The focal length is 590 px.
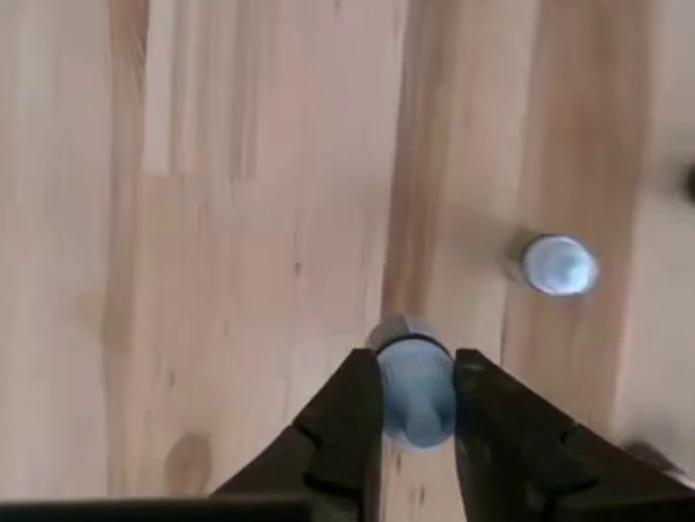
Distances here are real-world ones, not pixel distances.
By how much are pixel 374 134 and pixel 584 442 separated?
15.4 cm

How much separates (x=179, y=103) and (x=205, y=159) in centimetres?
2.1

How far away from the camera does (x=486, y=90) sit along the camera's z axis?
0.670 ft

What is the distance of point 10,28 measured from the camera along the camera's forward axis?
0.676ft

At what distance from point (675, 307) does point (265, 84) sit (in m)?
0.17

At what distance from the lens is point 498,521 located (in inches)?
2.87

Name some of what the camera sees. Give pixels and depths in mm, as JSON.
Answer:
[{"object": "white cap", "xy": [413, 386], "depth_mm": 97}]

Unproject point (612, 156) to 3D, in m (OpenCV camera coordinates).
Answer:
(0.093, -0.037, 0.205)

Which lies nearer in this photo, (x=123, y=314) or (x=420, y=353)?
(x=420, y=353)

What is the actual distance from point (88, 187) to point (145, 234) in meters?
0.03

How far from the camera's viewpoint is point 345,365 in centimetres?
9.7

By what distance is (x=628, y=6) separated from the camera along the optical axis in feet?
0.66

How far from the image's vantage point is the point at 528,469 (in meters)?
0.06

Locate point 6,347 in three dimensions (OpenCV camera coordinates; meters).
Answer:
(-0.124, 0.032, 0.216)

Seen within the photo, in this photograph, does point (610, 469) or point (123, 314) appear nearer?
point (610, 469)

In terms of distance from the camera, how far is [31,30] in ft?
0.68

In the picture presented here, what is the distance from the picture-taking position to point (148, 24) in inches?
8.06
